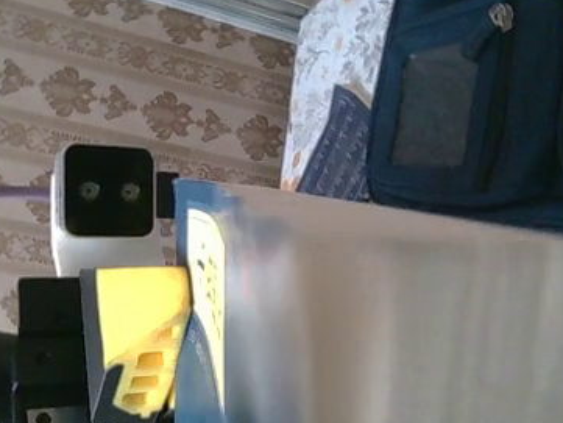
Estimate the camera's range to pixel (64, 227). Roughly is fine.
Answer:
approx. 26 cm
Pixel (44, 69) — depth? Roughly is fine.
Answer:
approx. 78 cm
Tell me the distance from the camera to pixel (195, 152). Roughly is fine.
Answer:
approx. 85 cm
Depth estimate for pixel (534, 206), please. Roughly is fine.
Answer:
approx. 33 cm
Estimate the distance from the camera to pixel (166, 47). Roughly is fine.
Answer:
approx. 85 cm
Pixel (166, 47) from pixel (195, 152), distance? Roughly is fine.
Answer:
approx. 15 cm
Along the viewing direction, how far away is pixel (220, 77)? Roughly is fine.
Answer:
approx. 88 cm
